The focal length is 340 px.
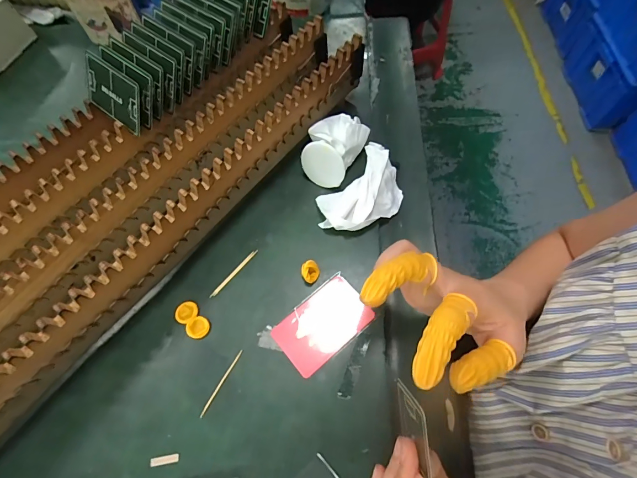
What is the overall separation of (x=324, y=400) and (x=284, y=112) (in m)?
0.270

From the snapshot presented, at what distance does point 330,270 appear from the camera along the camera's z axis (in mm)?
341

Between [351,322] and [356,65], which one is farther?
[356,65]

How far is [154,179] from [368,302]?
0.806 feet

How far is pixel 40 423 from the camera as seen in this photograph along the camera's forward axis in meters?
0.293

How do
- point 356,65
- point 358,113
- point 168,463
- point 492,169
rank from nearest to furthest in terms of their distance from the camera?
point 168,463
point 356,65
point 358,113
point 492,169

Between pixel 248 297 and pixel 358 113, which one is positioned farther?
pixel 358 113

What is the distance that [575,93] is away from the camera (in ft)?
4.572

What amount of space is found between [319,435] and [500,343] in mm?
162

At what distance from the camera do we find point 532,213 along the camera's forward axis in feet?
4.084

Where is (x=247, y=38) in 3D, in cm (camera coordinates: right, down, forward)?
(-8.1, -23.0, 39.0)

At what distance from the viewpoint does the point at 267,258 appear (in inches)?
13.69

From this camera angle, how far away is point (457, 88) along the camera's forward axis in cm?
144.7

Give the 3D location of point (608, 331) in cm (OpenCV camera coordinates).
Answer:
(19.1, 6.1, 22.3)

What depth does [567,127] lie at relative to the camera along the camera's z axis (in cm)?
134.6

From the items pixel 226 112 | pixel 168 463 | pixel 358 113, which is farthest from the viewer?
pixel 358 113

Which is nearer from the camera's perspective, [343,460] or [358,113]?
[343,460]

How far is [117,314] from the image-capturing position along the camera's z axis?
300 mm

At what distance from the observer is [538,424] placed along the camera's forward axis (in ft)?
0.945

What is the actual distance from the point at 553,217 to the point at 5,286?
146.7 centimetres

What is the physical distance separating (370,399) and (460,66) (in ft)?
5.184

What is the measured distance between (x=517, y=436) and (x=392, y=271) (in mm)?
223

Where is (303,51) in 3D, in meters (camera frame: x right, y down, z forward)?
(-0.017, -0.216, 0.390)
